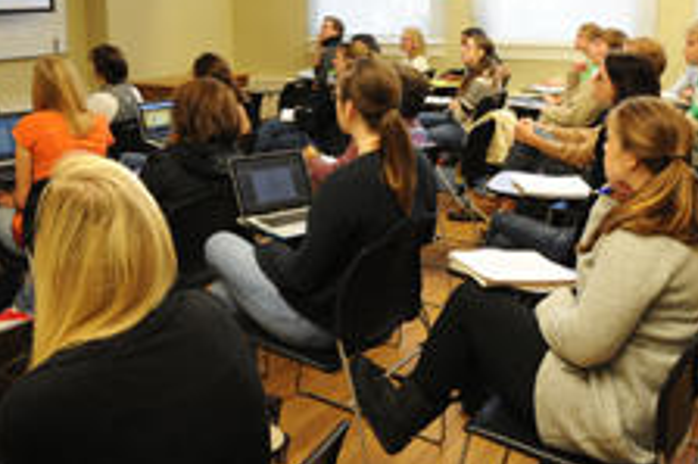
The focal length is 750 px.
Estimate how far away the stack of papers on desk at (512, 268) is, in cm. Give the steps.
Endpoints: (448, 266), (577, 272)
Physical size ≈ 35.5 cm
Size in pixels = √((577 − 448)² + (272 − 266)²) = 129 px
Distance = focal length × physical size / size in pixels = 750 × 35.5 / 129 = 206.4 cm
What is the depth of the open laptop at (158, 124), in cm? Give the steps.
Endpoints: (157, 101), (157, 147)
Physical size ≈ 27.1 cm
Size in pixels = 147 − 101 = 46 px
Distance = focal length × physical size / size in pixels = 750 × 27.1 / 46 = 441.8 cm
